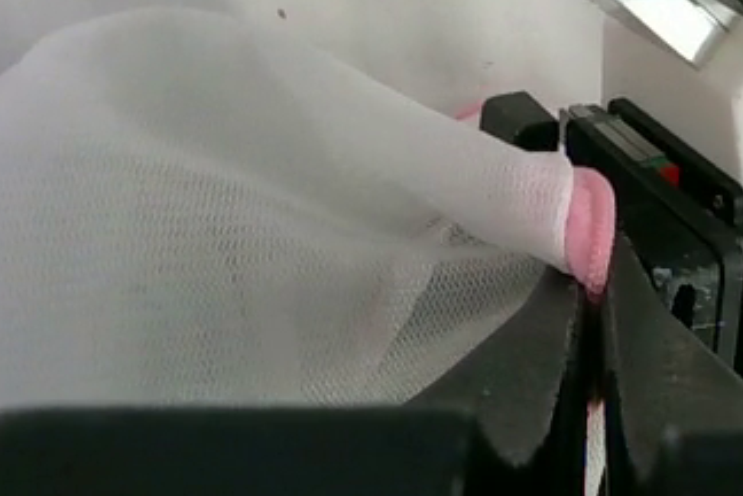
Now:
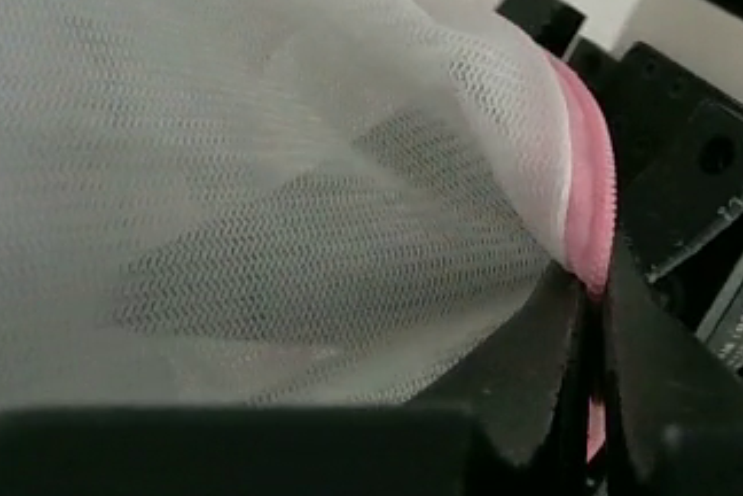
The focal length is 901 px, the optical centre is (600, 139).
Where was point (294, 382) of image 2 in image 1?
out of view
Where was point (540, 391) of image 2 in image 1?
on the gripper
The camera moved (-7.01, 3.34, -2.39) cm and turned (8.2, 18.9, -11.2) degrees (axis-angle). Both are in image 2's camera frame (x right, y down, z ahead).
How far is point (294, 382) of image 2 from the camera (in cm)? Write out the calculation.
In image 1: out of view, so can't triangulate
Depth by eye ~ 14.1 cm
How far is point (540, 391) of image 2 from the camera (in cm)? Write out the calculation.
In image 1: it moves with the camera, so can't triangulate
Depth by eye ~ 8.5 cm
